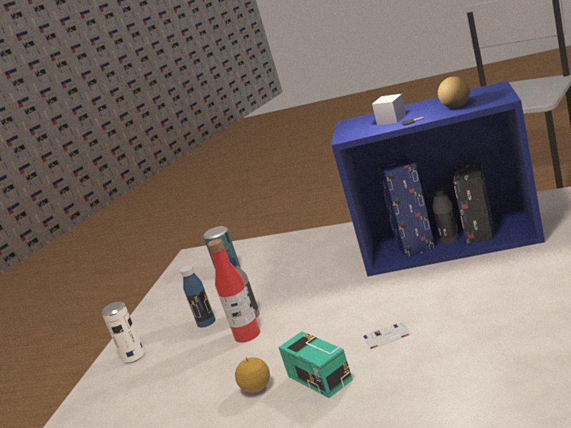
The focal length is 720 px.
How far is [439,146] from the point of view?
5.564 ft

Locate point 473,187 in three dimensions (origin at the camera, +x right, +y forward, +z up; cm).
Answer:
(41.4, 158.2, 5.9)

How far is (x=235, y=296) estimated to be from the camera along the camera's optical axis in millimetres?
1509

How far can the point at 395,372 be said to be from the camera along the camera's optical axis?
4.263 ft

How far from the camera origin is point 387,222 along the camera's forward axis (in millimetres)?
1790

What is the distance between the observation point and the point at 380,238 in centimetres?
179.5

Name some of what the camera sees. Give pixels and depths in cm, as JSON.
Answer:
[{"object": "can", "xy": [123, 332], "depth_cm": 157.6}, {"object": "box", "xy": [315, 364], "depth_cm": 126.9}]

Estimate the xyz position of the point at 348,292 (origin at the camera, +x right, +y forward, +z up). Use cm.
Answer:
(14.2, 161.9, -17.8)

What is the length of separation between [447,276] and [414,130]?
325 millimetres

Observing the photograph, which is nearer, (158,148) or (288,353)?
(288,353)

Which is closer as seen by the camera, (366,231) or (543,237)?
(543,237)

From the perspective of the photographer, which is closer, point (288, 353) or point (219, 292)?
point (288, 353)

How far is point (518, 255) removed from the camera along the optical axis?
155.9 cm

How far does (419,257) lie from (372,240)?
0.551ft

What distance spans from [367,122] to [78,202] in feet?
11.815

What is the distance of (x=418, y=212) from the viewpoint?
5.346 ft

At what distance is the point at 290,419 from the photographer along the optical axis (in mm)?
1261

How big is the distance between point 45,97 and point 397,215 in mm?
3621
